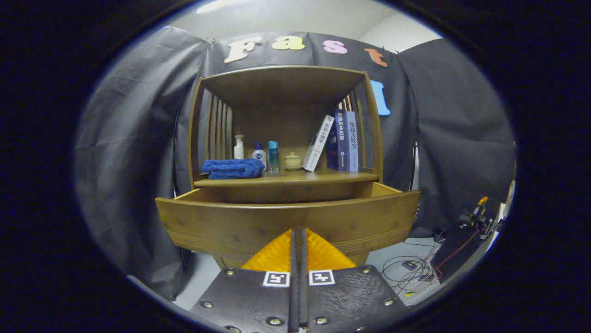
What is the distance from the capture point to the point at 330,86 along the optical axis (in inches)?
19.41

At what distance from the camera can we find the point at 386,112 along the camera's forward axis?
2.643ft

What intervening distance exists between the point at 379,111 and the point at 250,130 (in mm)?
795

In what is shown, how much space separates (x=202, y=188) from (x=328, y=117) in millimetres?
512

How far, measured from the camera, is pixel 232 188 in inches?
16.11

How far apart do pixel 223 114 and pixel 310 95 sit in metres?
0.398

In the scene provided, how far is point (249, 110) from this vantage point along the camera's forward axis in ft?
2.275

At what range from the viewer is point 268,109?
0.699 m

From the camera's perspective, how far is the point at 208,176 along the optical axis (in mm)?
416

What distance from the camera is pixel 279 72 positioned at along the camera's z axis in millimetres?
381

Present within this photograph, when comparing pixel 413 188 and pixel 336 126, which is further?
pixel 413 188

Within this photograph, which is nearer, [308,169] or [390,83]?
[308,169]

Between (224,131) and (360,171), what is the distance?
57.9cm

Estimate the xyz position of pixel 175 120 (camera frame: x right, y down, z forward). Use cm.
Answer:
(-71.6, -34.9, 60.4)

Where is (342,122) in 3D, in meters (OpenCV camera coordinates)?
(0.166, -0.215, 0.527)

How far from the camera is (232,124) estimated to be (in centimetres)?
69.6

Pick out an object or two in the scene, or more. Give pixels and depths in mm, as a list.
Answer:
- countertop (322, 178): 380 mm
- folded blue towel (233, 168): 409 mm
- small lidded pot (292, 160): 627 mm
- white pump bottle (238, 148): 639 mm
- small white bottle (259, 155): 665 mm

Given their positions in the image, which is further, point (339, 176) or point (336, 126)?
point (336, 126)
